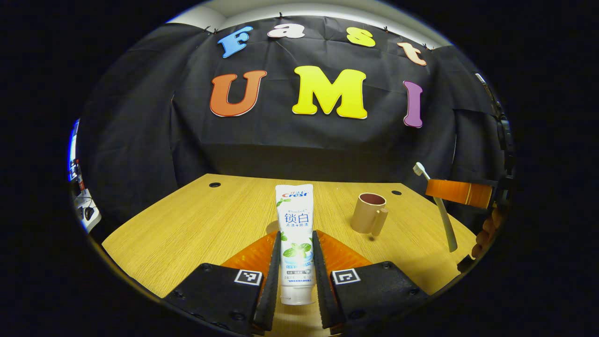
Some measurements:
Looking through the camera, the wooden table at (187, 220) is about 30 cm away.
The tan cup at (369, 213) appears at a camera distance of 29 cm.
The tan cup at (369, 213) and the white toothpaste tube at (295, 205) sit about 24 cm from each other.
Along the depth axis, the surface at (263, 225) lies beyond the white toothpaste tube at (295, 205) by 21 cm.
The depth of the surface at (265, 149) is 63 cm.
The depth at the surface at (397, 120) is 56 cm.
